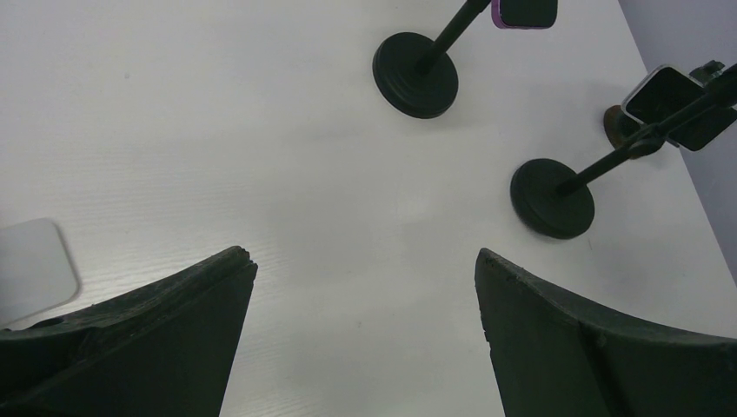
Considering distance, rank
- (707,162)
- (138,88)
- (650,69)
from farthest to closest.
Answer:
1. (650,69)
2. (707,162)
3. (138,88)

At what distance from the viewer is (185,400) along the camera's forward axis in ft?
0.321

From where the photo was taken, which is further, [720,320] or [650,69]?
[650,69]

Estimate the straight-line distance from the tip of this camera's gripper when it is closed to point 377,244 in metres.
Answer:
0.239

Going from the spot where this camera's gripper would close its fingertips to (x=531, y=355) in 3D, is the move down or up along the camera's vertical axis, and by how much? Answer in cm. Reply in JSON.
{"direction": "down", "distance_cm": 1.9}

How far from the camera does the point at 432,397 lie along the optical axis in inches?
14.48

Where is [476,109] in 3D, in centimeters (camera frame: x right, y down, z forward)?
(13.4, -13.6, 49.1)

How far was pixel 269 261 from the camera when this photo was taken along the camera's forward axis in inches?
13.50

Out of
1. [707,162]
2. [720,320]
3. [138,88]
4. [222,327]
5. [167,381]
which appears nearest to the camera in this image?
[167,381]

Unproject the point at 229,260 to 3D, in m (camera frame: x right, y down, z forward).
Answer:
(-0.049, 0.016, 0.126)

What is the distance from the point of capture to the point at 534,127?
0.524m

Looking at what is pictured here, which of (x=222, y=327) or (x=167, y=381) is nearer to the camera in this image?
(x=167, y=381)

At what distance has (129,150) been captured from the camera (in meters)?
0.322

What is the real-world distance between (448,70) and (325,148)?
194 mm

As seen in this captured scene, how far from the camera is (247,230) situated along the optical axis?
0.342 meters

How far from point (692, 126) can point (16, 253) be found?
76.5 centimetres

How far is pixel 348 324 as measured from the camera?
0.355 metres

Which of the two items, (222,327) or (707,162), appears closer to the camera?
(222,327)

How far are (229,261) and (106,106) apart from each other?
292mm

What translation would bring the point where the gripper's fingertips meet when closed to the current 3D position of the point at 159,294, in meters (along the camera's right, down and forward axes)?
(-0.049, 0.004, -0.055)

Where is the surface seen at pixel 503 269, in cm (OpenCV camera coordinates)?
(4.0, 1.7, 11.6)

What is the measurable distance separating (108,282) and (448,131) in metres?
0.377

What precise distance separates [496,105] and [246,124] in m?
0.327

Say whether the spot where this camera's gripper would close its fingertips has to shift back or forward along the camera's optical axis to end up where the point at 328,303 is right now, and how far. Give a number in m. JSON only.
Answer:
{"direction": "forward", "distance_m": 0.204}

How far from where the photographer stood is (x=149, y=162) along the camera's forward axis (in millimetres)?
326

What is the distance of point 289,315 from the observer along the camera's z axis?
33.7cm

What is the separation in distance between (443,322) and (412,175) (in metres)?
0.162
